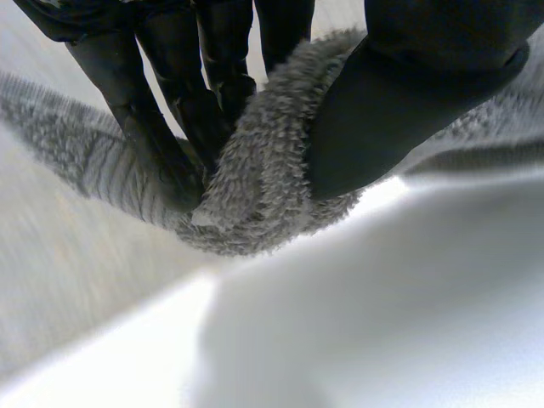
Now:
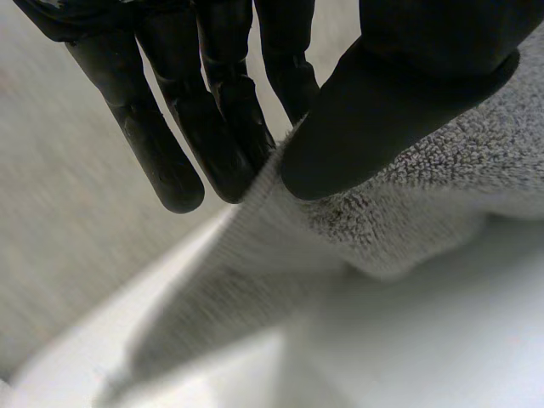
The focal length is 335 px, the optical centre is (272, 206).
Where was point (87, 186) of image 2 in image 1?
[79, 210]
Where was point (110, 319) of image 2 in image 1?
[67, 368]
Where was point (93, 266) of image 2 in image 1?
[67, 300]
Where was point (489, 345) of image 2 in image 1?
out of view
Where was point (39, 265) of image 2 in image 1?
[6, 290]
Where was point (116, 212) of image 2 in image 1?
[104, 242]
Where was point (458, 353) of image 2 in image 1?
out of view
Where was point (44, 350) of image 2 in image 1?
out of view
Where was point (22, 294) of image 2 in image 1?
out of view
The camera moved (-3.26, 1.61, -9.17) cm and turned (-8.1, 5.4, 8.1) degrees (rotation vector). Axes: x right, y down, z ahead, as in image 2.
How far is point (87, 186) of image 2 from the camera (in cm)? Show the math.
Same point in image 1: (79, 210)
Lens distortion: small
With the camera's turn undone = (79, 210) rotated by (8.1, -5.4, -8.1) degrees = (33, 193)
Disparity in x = 33 − 87 = -54 px
Pixels from centre = 33 − 272 = -239 px
Depth = (focal length × move right − pixels from centre × move ahead) ÷ disparity = (335 × (-3.26) − (-239) × (-9.17)) ÷ (-54) = (-1092.1 − 2191.63) ÷ (-54) = -3283.73 ÷ (-54) = 60.8 cm
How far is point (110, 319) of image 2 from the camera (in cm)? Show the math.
Same point in image 1: (67, 368)
Lens distortion: small
With the camera's turn undone = (67, 368) rotated by (8.1, -5.4, -8.1) degrees = (58, 349)
Disparity in x = 58 − 110 = -52 px
Pixels from centre = 58 − 272 = -214 px
Depth = (focal length × move right − pixels from centre × move ahead) ÷ disparity = (335 × (-3.26) − (-214) × (-9.17)) ÷ (-52) = (-1092.1 − 1962.38) ÷ (-52) = -3054.48 ÷ (-52) = 58.7 cm
